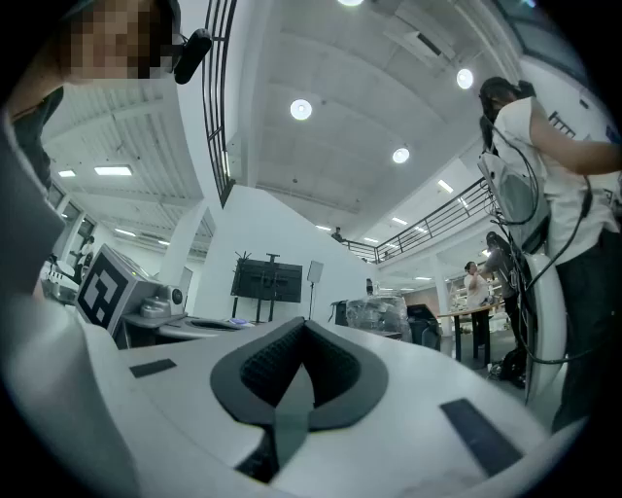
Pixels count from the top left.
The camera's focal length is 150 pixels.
**Give me the direct distance from the black screen at (x=266, y=281) to the spot at pixel (x=425, y=194). Use metres. Return JSON.**
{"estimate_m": 6.61}

**Give me the direct distance from the spot at pixel (x=290, y=211) to the spot at pixel (x=382, y=194). Use metres. Return JSON.**
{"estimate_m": 4.22}

**Give me the direct distance from the spot at pixel (x=377, y=183) to the spot at pixel (x=228, y=249). Use metres. Return JSON.**
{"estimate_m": 5.58}

**Give me the direct distance from the spot at pixel (x=269, y=177) to the spot at pixel (x=255, y=275). Use metres. Return JSON.**
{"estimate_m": 4.50}

**Seen from the camera, which is farther off, the black screen at (x=266, y=281) or the spot at pixel (x=269, y=177)? Return JSON.**
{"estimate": "spot at pixel (x=269, y=177)"}

**Which one is closer up, the spot at pixel (x=290, y=211) or the spot at pixel (x=255, y=275)? Return JSON.**
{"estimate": "spot at pixel (x=255, y=275)"}

**What's the z-distance of the spot at pixel (x=377, y=183) from the camera? Use metres. Return JSON.**
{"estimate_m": 5.19}

